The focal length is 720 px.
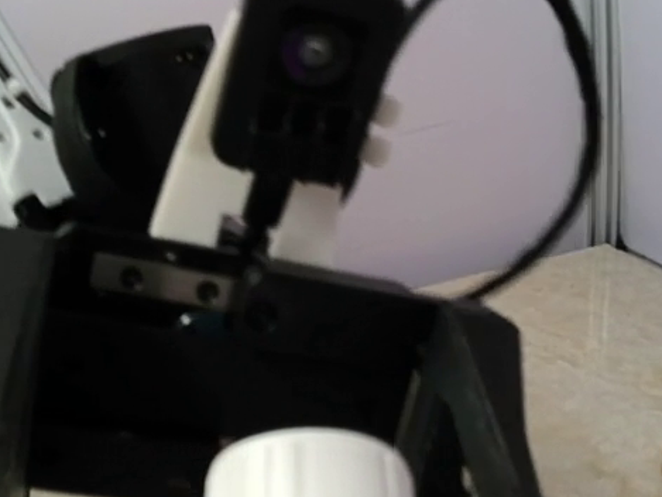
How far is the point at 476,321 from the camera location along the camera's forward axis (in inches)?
6.91

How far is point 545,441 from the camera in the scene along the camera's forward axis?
53.8 centimetres

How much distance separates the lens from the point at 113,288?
0.176 m

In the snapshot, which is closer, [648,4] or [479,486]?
[479,486]

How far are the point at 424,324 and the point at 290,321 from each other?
0.035m

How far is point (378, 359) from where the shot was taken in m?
0.182

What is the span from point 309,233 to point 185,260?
34 millimetres

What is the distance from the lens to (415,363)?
0.605 feet

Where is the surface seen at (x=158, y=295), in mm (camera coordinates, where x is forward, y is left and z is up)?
(179, 44, -12)

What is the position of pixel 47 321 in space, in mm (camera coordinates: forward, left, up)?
(168, 69, -18)

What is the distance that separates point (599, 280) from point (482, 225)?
167 mm

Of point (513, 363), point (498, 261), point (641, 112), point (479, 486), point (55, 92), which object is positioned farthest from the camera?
point (498, 261)

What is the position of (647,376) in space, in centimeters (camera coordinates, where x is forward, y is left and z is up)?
(60.5, -28.0, -11.2)

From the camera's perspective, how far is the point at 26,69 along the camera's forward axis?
32.7cm

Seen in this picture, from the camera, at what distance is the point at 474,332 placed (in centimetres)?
17.2

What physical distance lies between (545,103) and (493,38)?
0.114 meters

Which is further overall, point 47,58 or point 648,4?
point 648,4

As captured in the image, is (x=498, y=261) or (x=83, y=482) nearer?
(x=83, y=482)

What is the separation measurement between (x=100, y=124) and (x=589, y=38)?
2.584ft

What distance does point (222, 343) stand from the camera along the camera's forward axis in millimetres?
179

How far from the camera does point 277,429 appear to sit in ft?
0.613

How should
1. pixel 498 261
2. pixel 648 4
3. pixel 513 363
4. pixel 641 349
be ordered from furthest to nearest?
pixel 498 261 → pixel 648 4 → pixel 641 349 → pixel 513 363

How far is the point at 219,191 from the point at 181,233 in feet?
0.052
